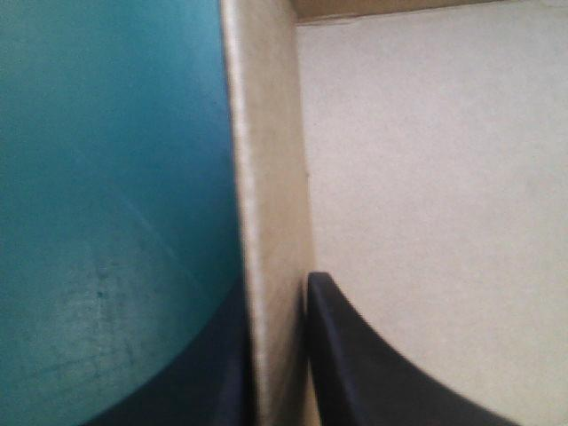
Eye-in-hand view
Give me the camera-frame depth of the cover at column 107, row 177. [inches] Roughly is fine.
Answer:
8
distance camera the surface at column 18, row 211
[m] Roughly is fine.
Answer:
0.20
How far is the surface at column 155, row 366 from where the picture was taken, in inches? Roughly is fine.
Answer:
8
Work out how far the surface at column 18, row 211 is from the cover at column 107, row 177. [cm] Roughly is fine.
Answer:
4
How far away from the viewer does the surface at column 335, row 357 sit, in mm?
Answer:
77
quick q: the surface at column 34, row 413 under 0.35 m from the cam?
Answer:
yep
